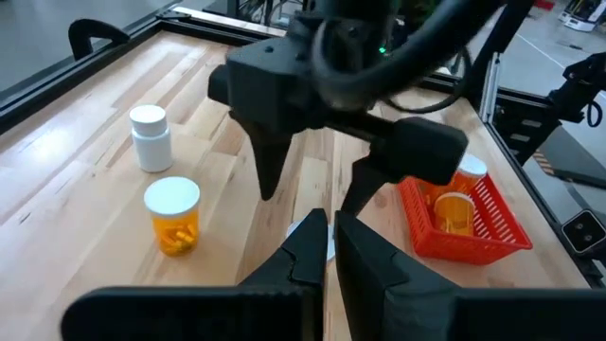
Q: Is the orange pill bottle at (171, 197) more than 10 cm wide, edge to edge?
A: no
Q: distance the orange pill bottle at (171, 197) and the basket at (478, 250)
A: about 31.1 cm
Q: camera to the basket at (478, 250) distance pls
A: about 32.4 cm
